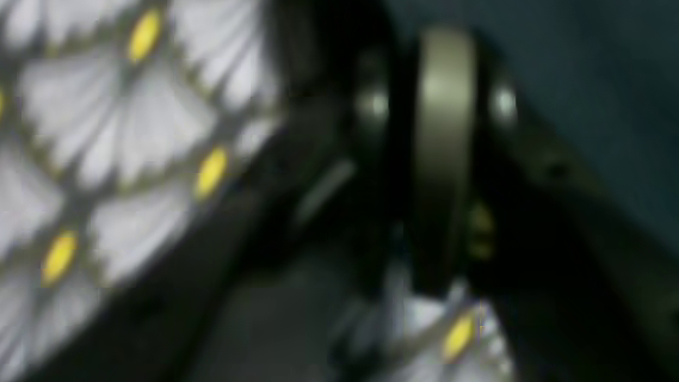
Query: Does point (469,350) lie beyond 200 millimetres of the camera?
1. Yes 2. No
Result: 2.
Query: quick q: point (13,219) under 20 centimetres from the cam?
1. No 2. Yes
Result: 2.
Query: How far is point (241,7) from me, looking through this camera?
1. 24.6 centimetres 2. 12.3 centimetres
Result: 2.
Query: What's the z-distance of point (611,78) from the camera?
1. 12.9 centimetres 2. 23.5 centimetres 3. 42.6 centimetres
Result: 1.
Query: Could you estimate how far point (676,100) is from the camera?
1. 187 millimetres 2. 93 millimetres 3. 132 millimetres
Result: 3.
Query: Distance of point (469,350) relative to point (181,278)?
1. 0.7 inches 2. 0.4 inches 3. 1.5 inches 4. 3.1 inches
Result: 4.
